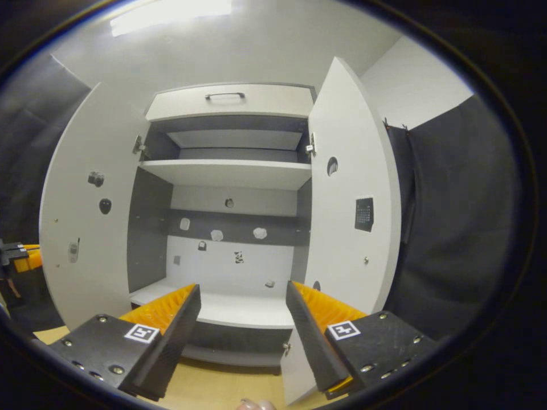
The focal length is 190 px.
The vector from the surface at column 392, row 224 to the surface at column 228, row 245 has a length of 0.570 m.
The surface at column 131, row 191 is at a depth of 0.381 m.
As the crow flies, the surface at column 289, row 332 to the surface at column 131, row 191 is 0.597 m.
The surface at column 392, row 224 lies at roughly 0.134 m from the camera.
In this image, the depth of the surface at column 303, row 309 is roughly 0.102 m.
